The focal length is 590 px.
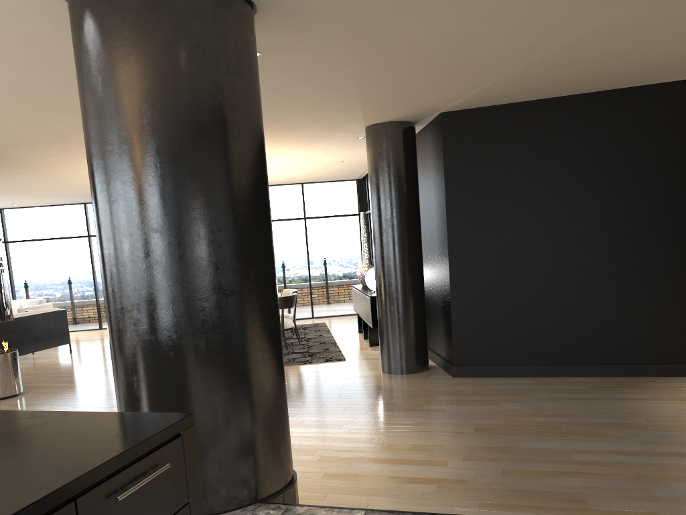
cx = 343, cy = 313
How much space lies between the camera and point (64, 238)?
41.5ft

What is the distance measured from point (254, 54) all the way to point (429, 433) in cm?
295

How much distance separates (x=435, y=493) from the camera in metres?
3.50

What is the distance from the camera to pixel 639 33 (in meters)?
3.93

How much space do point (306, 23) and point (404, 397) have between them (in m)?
3.46

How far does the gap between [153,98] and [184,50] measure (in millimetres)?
266

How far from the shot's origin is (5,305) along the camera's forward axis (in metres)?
6.78

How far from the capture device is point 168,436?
1.54m

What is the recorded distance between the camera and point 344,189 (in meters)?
11.9

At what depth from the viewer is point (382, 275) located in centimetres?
654

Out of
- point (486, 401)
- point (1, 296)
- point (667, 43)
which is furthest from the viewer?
point (1, 296)

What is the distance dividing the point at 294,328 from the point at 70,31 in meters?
5.97

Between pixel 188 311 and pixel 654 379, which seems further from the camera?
pixel 654 379

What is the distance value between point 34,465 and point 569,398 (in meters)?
4.74

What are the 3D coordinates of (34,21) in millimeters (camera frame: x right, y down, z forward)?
(-1567, -1488, 3005)

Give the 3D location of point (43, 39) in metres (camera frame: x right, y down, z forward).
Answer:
(-1.65, -1.51, 3.26)

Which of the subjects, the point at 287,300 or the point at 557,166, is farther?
the point at 287,300

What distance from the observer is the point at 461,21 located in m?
3.46

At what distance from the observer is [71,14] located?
269 cm

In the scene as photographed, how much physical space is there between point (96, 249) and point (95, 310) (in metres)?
1.33

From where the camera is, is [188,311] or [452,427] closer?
[188,311]

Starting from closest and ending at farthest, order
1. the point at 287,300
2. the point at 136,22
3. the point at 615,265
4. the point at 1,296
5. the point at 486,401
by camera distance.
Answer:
the point at 136,22, the point at 486,401, the point at 615,265, the point at 1,296, the point at 287,300

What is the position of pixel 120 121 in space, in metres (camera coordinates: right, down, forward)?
(-1.00, -0.87, 2.66)
